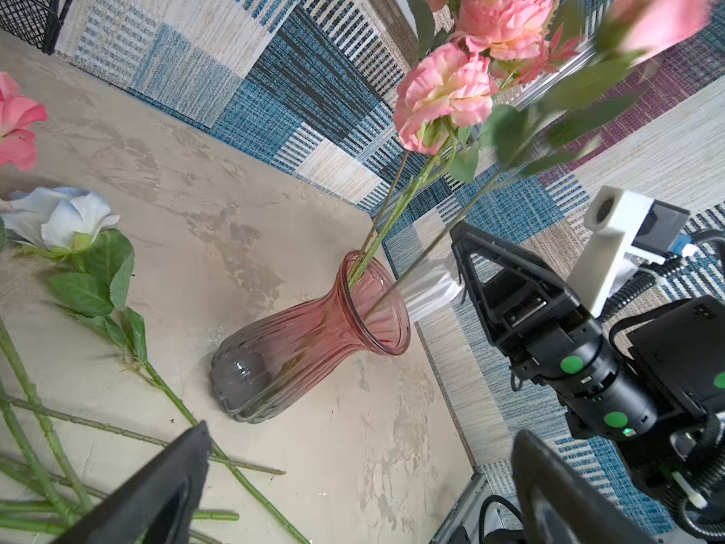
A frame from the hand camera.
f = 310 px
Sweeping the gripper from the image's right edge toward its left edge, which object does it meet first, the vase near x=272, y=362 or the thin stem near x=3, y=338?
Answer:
the vase
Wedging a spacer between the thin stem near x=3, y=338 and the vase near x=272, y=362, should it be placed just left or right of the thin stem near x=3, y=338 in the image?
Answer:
right
